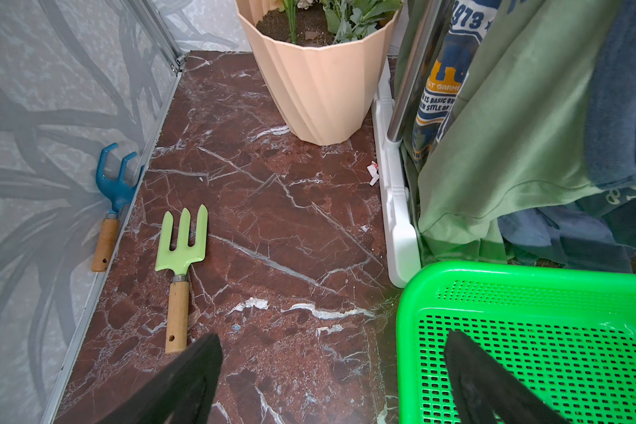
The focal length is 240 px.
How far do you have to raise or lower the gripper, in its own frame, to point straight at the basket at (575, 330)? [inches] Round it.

7 inches down

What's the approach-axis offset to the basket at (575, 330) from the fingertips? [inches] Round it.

6 inches

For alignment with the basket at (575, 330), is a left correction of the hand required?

no

